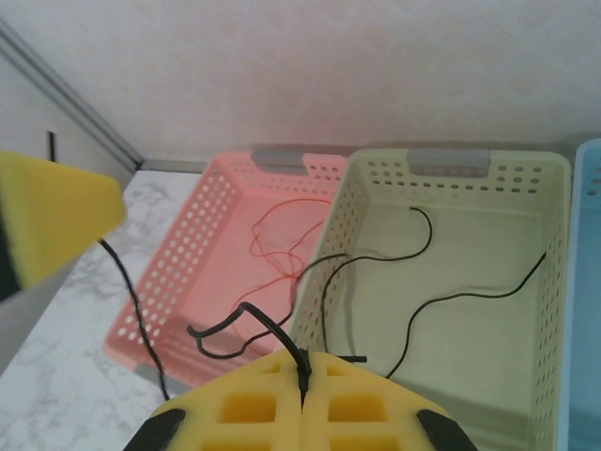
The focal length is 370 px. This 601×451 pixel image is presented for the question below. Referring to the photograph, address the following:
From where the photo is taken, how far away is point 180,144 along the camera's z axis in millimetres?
662

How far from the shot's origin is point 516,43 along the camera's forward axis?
1.015ft

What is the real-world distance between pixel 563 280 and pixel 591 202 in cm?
14.4

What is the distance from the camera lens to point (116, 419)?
1.472 ft

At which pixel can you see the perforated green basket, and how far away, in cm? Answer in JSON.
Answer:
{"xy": [357, 193], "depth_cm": 43.9}

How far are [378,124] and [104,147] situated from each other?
21.89 inches

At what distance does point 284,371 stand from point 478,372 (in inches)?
12.53

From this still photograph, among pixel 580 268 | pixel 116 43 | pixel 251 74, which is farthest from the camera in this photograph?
pixel 116 43

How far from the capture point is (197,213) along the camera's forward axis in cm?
50.2

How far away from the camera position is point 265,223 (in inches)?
20.65

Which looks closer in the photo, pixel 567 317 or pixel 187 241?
pixel 567 317

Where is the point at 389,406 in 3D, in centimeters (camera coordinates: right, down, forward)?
(1.6, 3.2, 6.5)

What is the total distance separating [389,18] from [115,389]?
526 millimetres

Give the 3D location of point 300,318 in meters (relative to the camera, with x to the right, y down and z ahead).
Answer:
(0.000, 0.085, 0.348)

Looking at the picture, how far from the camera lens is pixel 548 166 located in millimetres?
338

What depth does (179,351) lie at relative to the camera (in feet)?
1.517

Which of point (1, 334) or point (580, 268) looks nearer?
point (580, 268)

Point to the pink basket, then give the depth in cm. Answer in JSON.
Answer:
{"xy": [188, 246], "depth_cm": 49.5}

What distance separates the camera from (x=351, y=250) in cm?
43.9
